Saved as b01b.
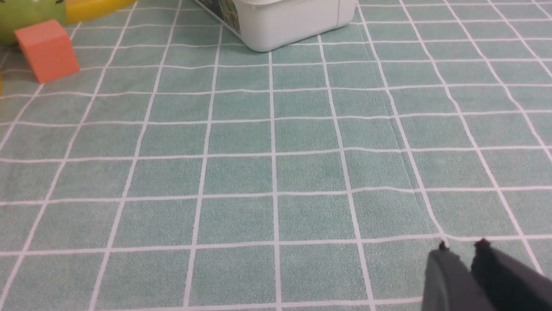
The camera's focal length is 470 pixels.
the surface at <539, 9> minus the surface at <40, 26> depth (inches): 3.5
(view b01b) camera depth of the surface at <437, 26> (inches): 18.4
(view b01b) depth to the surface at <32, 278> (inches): 10.0
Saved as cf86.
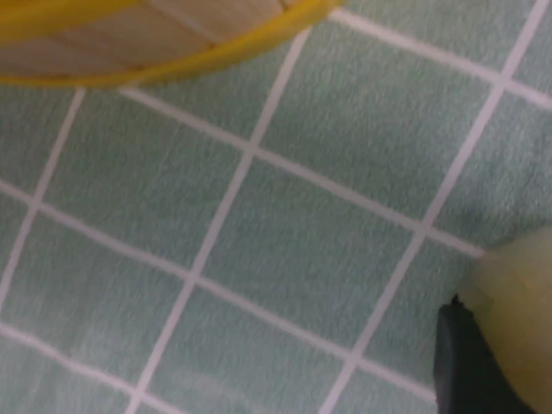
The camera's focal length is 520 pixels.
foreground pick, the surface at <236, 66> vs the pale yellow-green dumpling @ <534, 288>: pale yellow-green dumpling @ <534, 288>
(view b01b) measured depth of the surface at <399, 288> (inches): 9.6
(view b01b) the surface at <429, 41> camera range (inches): 17.5
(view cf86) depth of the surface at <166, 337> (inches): 5.8
